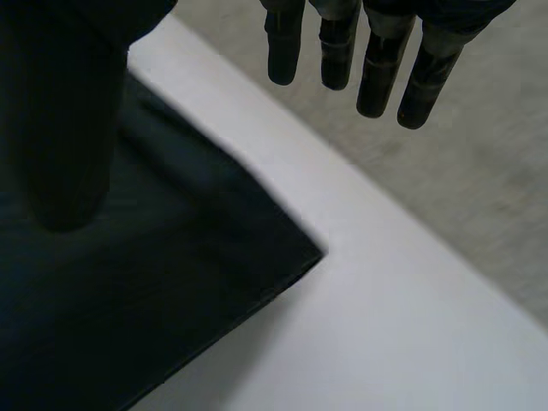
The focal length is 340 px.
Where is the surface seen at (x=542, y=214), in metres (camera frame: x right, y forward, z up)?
(0.430, 0.529, -0.019)

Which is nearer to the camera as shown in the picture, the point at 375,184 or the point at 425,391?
the point at 425,391

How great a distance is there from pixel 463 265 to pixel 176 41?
0.705 m

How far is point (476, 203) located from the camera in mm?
571

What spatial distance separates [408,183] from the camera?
61.7 centimetres

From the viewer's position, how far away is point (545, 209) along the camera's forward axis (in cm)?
52.5

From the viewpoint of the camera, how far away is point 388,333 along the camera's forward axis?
1.405 ft

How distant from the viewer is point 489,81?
52.2 cm

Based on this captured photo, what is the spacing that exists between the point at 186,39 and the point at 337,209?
1.636 ft

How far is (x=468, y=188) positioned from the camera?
1.874 ft

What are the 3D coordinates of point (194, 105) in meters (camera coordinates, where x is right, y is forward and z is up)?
(-0.126, 0.558, 0.160)

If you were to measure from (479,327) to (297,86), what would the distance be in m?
0.523

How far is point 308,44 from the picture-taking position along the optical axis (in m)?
0.646

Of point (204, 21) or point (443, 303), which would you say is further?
point (204, 21)

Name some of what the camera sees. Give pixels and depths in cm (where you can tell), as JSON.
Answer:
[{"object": "shorts", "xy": [129, 292]}, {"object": "table", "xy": [385, 325], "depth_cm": 43.3}]

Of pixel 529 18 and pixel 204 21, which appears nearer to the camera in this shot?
pixel 529 18

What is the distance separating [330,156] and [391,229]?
180mm

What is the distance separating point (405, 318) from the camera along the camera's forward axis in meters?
0.452
